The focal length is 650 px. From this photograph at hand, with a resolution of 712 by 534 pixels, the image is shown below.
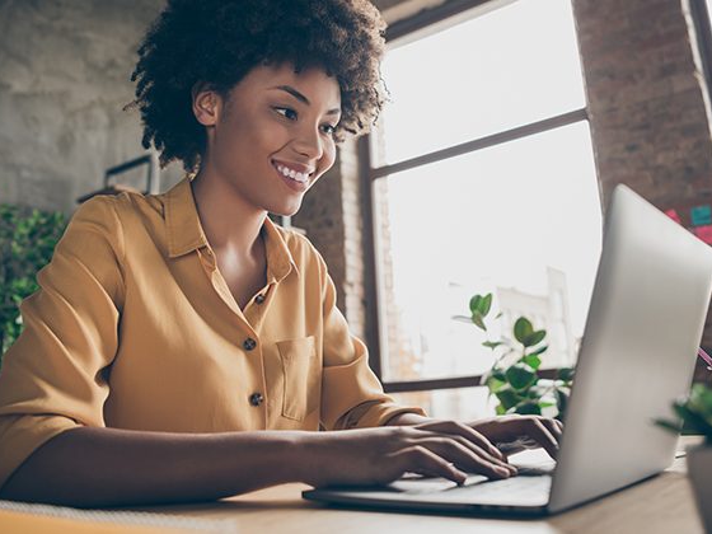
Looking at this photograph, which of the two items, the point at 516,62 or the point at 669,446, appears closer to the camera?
the point at 669,446

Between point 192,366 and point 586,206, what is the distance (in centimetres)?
276

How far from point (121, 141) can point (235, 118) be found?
3.64 m

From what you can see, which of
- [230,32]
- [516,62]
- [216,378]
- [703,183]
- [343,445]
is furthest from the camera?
[516,62]

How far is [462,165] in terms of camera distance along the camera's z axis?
3919 mm

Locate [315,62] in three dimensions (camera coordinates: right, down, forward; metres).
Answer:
(-0.09, -0.44, 1.41)

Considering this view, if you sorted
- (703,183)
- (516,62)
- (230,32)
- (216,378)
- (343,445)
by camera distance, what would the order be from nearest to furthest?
(343,445) → (216,378) → (230,32) → (703,183) → (516,62)

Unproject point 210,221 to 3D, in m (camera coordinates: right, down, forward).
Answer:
(-0.30, -0.09, 1.34)

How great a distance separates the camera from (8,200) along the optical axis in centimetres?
406

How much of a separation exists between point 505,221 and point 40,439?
126 inches

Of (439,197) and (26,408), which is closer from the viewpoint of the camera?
(26,408)

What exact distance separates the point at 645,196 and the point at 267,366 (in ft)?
7.68

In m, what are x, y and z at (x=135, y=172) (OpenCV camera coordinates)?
(-1.50, -0.65, 4.49)

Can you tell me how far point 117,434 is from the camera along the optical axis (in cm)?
79

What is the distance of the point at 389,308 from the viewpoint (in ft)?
13.6

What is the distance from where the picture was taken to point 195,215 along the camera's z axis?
4.06 ft

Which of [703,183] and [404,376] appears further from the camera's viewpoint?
[404,376]

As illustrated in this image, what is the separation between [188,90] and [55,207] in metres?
3.15

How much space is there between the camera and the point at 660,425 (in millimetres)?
374

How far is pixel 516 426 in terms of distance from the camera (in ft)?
3.24

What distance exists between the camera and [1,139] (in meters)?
4.08

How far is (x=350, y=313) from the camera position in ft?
13.2

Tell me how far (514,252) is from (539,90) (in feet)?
3.06
